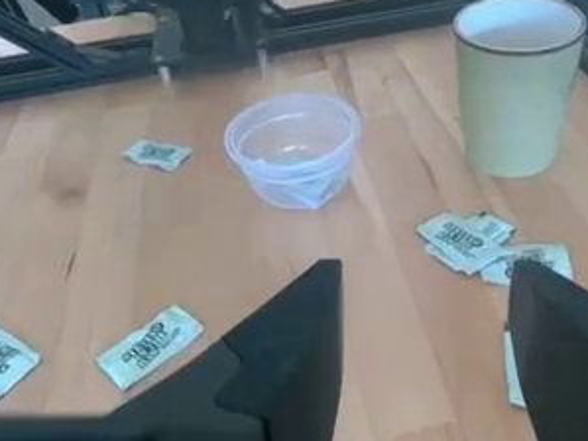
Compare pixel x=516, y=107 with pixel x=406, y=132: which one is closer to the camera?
Pixel x=516, y=107.

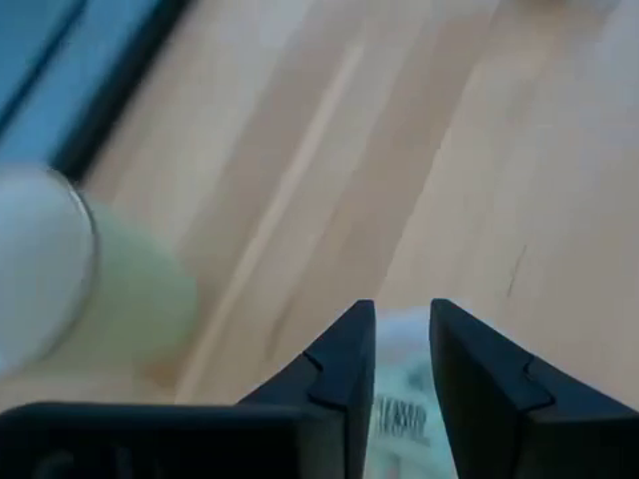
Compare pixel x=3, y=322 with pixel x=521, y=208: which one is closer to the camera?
Pixel x=3, y=322.

